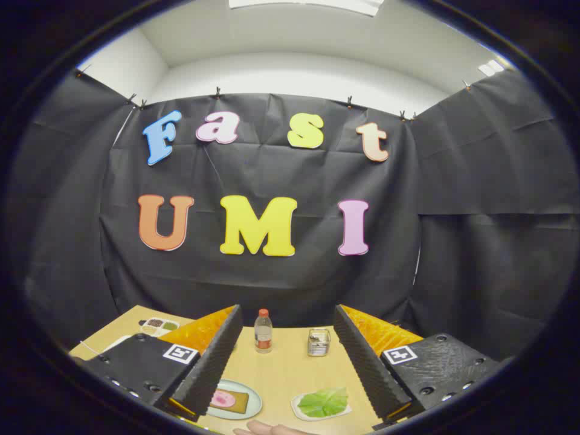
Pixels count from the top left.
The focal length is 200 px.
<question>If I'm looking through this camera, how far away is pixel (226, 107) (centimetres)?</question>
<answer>89.4</answer>
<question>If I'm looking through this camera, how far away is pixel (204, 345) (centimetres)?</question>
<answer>7.6</answer>
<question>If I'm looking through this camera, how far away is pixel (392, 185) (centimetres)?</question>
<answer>94.4</answer>
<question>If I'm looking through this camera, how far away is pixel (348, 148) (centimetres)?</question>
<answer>95.3</answer>
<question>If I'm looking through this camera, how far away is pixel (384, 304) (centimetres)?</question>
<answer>92.1</answer>
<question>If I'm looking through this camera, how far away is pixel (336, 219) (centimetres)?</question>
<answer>93.3</answer>
